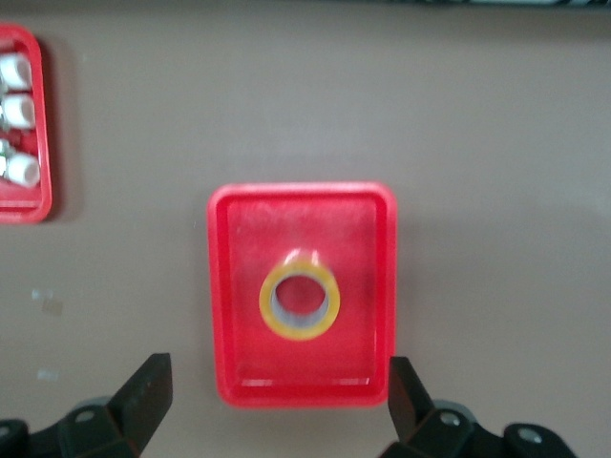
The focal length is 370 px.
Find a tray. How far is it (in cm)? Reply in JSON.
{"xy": [235, 286], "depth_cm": 55.9}
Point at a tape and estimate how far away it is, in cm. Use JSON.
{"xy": [300, 303], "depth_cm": 56.1}
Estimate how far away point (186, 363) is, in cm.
57.6
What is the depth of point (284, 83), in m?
0.521
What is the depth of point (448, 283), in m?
0.554
